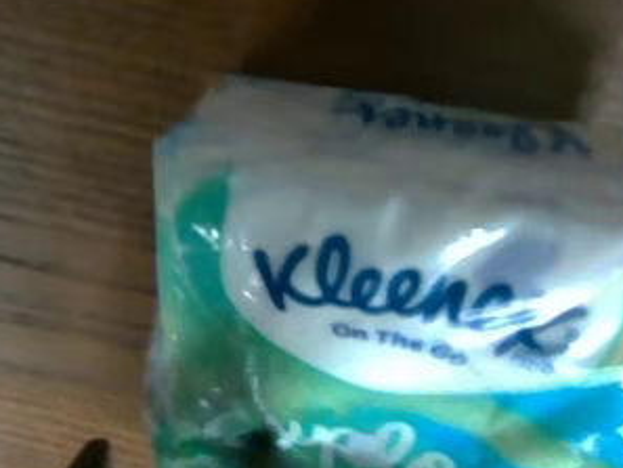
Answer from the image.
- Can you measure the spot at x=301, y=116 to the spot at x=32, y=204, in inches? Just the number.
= 1.6
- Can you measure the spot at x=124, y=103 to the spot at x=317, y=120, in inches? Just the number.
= 1.0
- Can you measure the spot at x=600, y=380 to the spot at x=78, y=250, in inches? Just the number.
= 2.7
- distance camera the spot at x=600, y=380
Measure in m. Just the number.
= 0.078
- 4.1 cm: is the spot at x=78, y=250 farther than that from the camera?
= yes
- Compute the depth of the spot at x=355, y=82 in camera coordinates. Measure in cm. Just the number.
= 8.6
